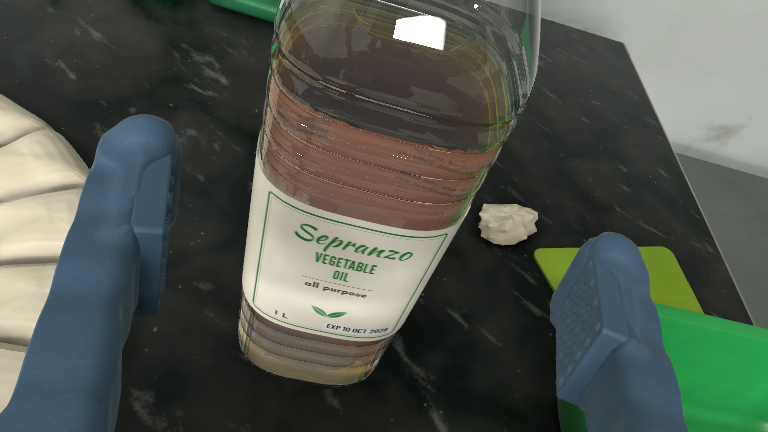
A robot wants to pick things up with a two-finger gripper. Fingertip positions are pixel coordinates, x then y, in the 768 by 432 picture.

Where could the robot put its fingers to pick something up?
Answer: [[491, 197], [528, 264]]

